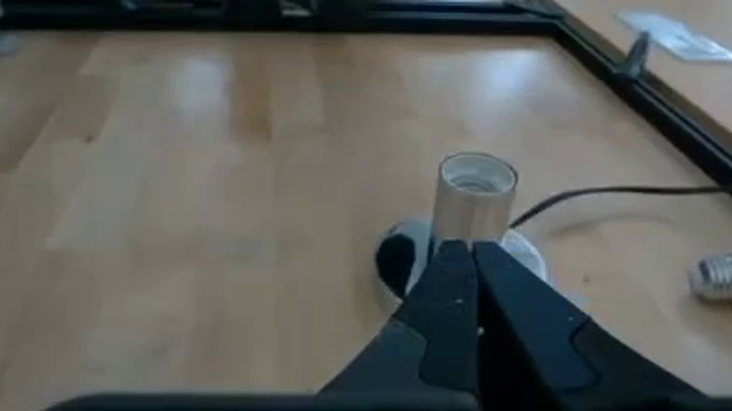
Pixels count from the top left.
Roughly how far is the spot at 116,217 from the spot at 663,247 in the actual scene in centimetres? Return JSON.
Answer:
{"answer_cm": 35}
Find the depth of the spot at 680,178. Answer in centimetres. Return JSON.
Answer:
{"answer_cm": 45}
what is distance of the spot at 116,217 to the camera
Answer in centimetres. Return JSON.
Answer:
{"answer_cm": 39}
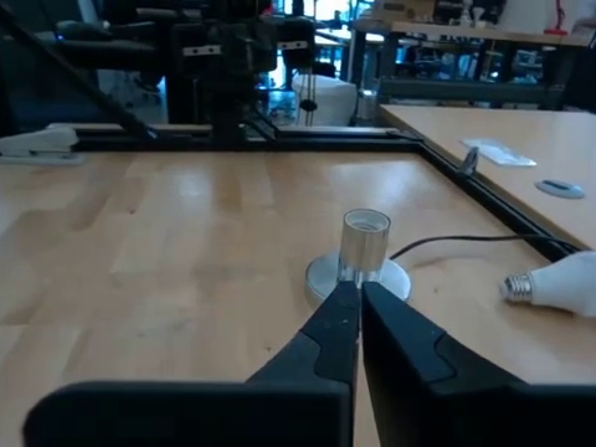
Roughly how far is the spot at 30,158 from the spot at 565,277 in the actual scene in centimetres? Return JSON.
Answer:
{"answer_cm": 73}
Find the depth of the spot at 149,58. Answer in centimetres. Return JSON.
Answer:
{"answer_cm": 104}
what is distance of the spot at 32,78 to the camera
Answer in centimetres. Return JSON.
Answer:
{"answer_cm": 76}
